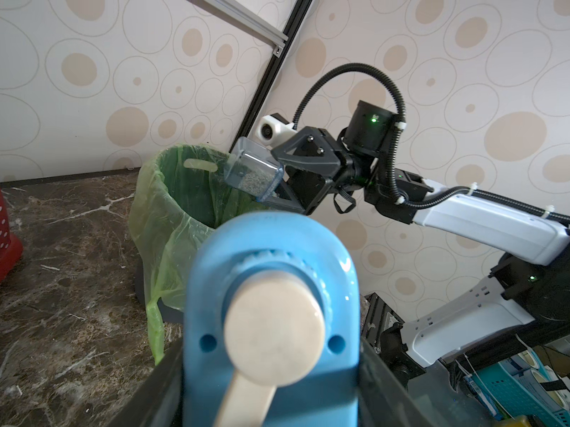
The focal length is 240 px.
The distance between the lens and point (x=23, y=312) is 31.3 centimetres.
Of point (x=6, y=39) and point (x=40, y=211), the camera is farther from point (x=40, y=211).
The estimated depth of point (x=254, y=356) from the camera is 6.1 centimetres.
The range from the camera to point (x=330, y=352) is 7.4 centimetres.
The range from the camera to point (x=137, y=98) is 54.6 centimetres.
